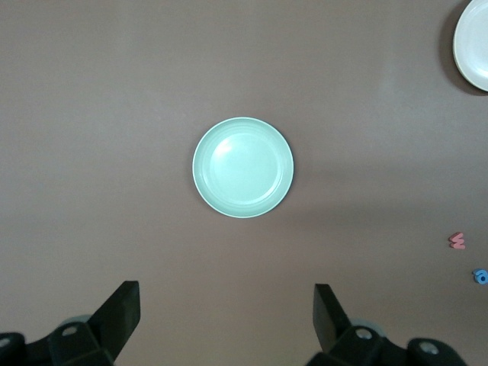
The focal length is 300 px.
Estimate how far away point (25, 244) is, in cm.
63.2
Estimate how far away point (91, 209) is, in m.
0.622
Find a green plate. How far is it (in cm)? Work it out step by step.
Location: (242, 167)
Edges: (192, 167), (293, 167)
Span in pixels = 293 − 192 = 101 px
Actual span ≈ 20.1 cm
Distance from the camera = focal length × actual span ÷ span in pixels = 300 × 20.1 ÷ 101 = 59.7 cm
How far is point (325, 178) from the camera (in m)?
0.612
